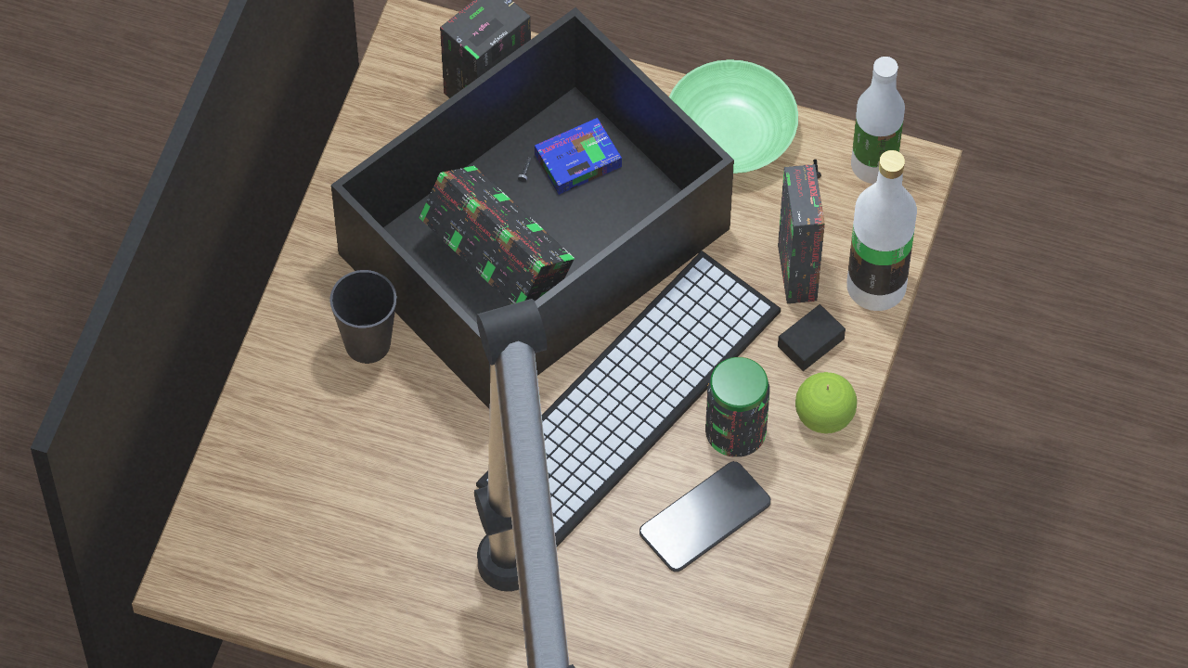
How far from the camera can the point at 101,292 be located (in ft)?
15.37

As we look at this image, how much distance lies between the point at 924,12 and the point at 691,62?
1.219 ft

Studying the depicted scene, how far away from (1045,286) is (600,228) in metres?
1.07

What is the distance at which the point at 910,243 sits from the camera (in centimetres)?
500.2

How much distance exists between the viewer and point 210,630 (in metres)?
4.91

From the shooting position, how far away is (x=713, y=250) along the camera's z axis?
16.908ft

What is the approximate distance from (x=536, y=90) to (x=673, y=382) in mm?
439

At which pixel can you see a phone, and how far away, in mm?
(704, 516), 4962 mm

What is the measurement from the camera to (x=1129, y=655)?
5719mm

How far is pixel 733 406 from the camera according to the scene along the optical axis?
16.062ft

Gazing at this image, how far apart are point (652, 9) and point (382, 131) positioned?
1.10 m

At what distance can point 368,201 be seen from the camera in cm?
508.3

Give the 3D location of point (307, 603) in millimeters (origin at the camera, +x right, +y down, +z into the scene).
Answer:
(-347, 327, 4913)

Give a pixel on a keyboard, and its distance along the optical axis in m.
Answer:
(645,384), 5.040 m

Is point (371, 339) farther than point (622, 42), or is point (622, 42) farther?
point (622, 42)

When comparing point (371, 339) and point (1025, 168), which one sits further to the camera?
point (1025, 168)

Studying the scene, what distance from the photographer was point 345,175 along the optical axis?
5.01 metres

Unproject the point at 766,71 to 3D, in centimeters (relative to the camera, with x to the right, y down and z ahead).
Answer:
(22.2, -33.9, 523.3)

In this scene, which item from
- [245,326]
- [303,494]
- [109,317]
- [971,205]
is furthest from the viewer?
[971,205]
